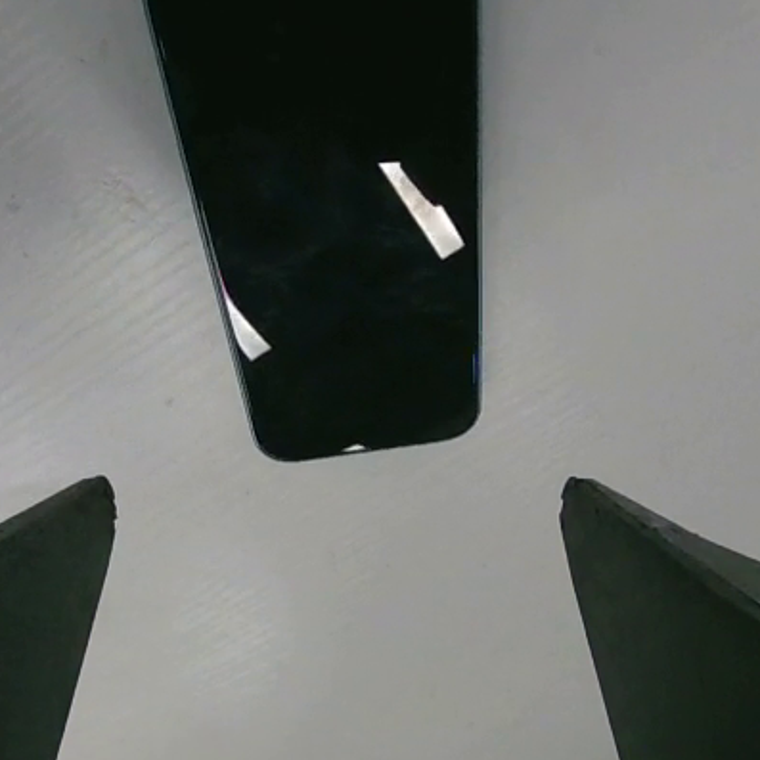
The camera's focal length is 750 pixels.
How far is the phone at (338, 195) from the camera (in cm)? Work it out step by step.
Physical size ≈ 7.1 cm
Edge pixels: (193, 197), (479, 195)
Size in pixels = √((479 - 193)² + (197 - 195)²) = 286 px
Depth = focal length · physical size / size in pixels = 750 · 7.1 / 286 = 18.6 cm
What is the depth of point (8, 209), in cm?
18.8
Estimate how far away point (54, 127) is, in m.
0.18
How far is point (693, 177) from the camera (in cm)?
19.9
